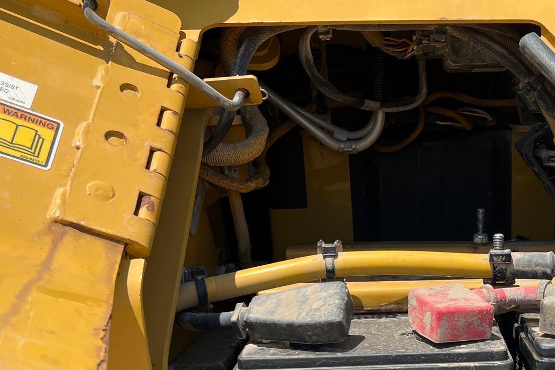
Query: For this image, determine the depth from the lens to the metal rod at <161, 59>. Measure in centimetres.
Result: 80.7
